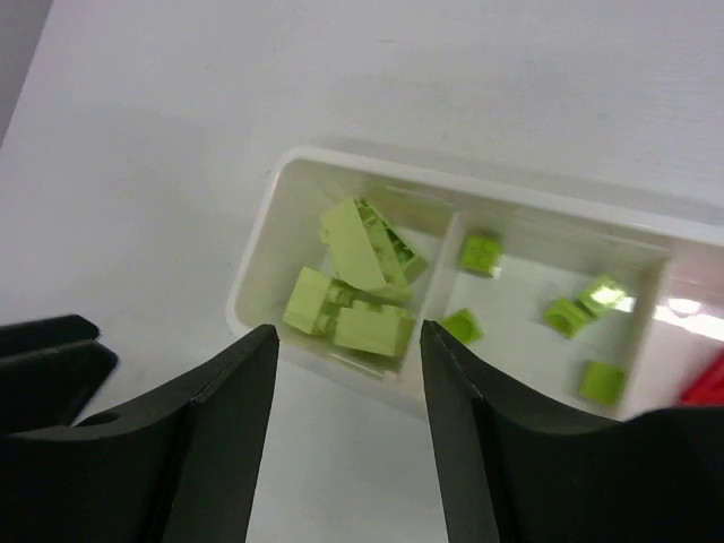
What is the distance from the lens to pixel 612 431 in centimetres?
4.0

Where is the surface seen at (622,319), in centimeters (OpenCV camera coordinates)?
(11.7, 2.0, 20.2)

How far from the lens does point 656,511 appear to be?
0.113 ft

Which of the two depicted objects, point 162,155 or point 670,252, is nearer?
point 670,252

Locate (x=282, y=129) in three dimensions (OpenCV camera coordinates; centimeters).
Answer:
(-5.6, -9.9, 30.4)

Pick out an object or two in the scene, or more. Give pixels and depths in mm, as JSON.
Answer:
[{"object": "red lego", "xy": [707, 379], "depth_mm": 180}]

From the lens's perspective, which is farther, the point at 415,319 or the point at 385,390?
the point at 415,319

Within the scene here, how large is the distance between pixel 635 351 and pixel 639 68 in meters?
0.144

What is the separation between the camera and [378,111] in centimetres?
27.7

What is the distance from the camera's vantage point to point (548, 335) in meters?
0.213

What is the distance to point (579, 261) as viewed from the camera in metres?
0.208

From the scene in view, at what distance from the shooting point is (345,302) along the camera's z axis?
228 millimetres

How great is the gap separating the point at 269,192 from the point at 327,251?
60 millimetres

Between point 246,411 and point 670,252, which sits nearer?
point 246,411

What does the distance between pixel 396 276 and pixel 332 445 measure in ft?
0.352

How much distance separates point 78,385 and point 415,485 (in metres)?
0.165

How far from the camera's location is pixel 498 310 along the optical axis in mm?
224

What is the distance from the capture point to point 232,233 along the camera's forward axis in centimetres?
30.6
